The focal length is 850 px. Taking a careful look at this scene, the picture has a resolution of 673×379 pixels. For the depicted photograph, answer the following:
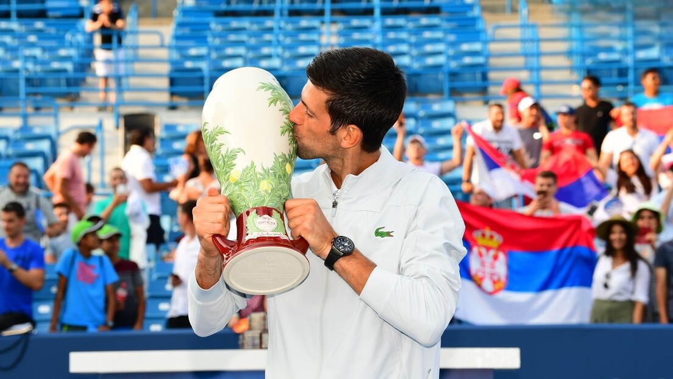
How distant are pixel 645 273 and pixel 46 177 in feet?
17.8

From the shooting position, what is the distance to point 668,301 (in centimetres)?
579

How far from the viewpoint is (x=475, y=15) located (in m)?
13.6

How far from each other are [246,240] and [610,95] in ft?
34.3

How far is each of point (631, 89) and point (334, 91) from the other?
948 centimetres

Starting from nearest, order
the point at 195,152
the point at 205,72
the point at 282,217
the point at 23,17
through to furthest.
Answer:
the point at 282,217 → the point at 195,152 → the point at 205,72 → the point at 23,17

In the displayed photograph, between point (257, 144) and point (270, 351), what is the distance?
1.84 feet

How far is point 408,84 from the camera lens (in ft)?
39.5

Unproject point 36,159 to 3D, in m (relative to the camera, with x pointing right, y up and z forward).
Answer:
(-3.57, 0.36, 10.12)

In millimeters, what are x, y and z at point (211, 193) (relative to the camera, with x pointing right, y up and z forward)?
(-309, -10, 2107)

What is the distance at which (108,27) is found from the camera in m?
11.9

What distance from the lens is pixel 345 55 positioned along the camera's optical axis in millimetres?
2096

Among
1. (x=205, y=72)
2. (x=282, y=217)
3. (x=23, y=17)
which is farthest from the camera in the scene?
(x=23, y=17)

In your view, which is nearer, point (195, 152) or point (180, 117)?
point (195, 152)

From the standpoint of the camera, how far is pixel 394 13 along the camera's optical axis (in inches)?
586

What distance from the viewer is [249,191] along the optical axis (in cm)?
210

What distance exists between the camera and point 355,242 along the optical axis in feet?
7.20

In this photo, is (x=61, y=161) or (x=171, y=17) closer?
(x=61, y=161)

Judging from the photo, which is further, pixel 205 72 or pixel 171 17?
pixel 171 17

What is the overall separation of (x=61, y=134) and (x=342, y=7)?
4.70 m

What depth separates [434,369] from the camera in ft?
7.32

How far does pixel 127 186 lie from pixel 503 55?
575 centimetres

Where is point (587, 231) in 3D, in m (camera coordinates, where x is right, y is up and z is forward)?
(1.89, -0.31, 6.38)
